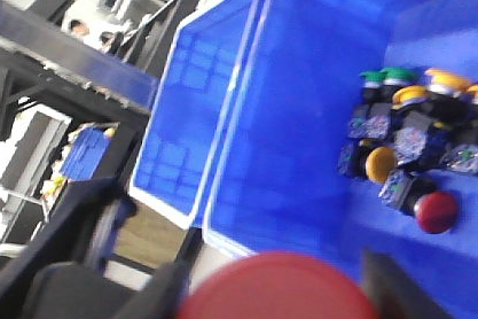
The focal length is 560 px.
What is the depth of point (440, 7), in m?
0.60
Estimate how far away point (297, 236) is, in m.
0.62
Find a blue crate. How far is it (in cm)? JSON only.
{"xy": [183, 138], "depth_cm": 103.6}
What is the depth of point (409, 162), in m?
0.53
